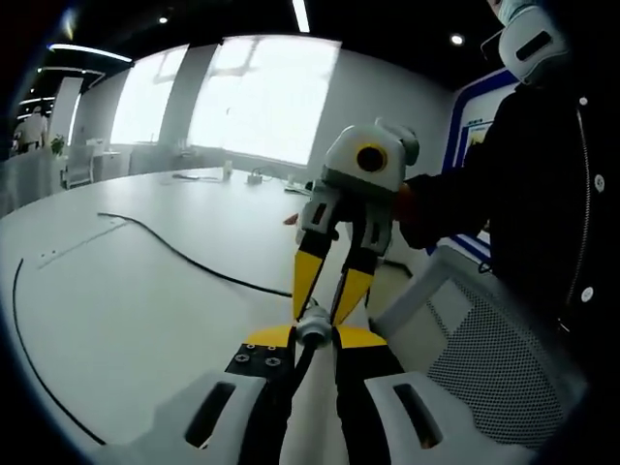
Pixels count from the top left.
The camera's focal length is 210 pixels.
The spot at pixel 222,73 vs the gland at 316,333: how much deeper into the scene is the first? 73.6 inches
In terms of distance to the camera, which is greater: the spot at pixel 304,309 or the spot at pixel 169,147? the spot at pixel 169,147
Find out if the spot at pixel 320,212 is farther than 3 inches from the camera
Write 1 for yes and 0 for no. 1
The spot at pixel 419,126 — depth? 74.8 inches
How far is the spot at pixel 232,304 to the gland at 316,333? 7.8 inches
